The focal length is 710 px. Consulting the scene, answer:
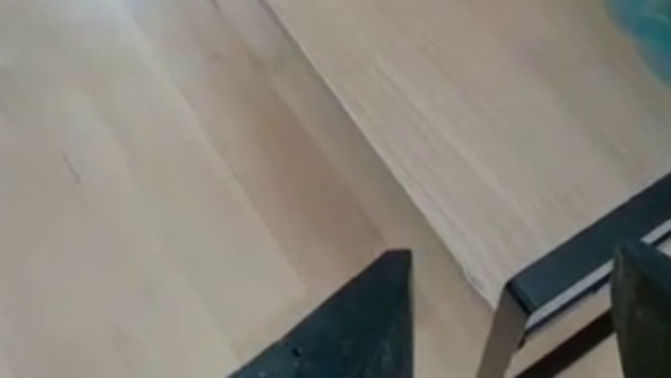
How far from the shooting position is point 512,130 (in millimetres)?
239

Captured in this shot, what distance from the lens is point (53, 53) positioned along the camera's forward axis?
0.471 m

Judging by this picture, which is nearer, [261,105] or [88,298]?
[88,298]

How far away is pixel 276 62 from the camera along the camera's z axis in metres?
0.451

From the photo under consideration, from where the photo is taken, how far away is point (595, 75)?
0.245 metres

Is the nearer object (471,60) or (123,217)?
(471,60)

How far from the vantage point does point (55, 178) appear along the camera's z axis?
1.400 ft

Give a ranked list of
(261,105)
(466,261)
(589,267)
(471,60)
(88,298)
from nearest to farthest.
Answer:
(589,267)
(466,261)
(471,60)
(88,298)
(261,105)

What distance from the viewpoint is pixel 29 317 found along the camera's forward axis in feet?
1.271

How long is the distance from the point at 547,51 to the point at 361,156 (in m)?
0.175

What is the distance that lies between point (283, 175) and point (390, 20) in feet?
0.536

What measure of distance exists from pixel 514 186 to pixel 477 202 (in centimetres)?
1.4

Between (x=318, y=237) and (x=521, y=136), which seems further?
(x=318, y=237)

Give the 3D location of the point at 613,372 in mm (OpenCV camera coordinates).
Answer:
(137, 91, 339)

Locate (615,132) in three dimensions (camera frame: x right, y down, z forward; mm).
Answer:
(96, -19, 233)

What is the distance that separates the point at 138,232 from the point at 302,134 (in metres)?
0.104

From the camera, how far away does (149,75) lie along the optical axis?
0.455 meters

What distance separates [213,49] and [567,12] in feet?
0.850

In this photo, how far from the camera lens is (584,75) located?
24.5 cm

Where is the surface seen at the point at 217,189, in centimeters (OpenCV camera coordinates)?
(-6.4, 0.0, 41.2)

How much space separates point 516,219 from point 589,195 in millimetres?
26

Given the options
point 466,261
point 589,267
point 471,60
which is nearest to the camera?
point 589,267

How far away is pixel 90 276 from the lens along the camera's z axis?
0.395 metres
